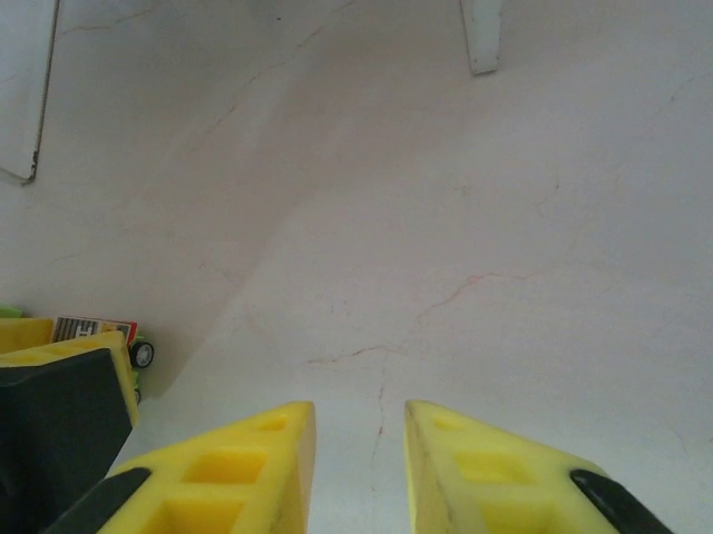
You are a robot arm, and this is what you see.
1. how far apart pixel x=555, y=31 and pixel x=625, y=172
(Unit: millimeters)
That's roughly 79mm.
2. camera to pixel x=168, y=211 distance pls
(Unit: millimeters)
The camera is 241mm from pixel x=168, y=211.
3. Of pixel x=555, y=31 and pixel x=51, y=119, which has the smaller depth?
Looks like pixel x=555, y=31.
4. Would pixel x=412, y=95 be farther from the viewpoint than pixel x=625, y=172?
Yep
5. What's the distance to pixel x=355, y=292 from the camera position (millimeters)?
Looks like 203mm.
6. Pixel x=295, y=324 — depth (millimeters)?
207mm.
